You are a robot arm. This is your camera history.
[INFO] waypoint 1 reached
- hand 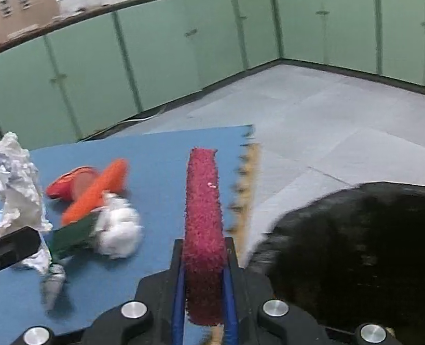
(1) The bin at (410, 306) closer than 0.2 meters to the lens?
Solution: No.
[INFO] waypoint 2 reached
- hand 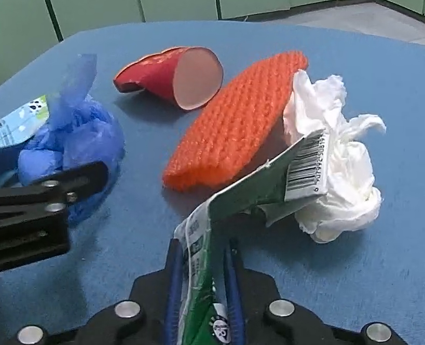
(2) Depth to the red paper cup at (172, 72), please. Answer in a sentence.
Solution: I'd say 0.23 meters.
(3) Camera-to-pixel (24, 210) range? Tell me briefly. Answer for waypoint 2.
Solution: Roughly 0.11 meters.
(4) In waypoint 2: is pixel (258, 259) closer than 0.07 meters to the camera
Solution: No.
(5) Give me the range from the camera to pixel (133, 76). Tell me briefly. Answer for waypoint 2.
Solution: 0.26 meters, roughly.
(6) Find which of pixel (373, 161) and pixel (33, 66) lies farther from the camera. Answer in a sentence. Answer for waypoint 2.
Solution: Pixel (33, 66) is farther.
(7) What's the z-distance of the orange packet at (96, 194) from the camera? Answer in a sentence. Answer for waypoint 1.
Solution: It's roughly 0.38 meters from the lens.
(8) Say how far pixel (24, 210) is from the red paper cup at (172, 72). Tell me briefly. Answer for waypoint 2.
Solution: Roughly 0.16 meters in a straight line.
